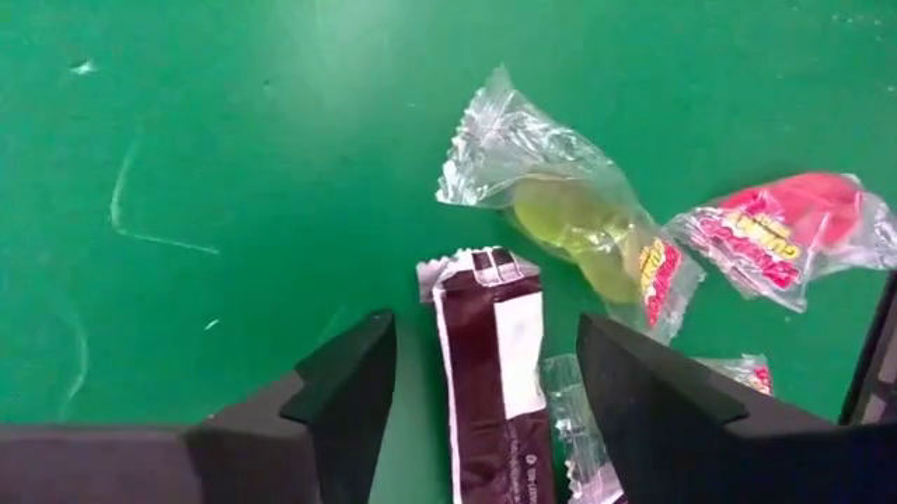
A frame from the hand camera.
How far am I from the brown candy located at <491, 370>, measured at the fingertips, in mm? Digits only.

9

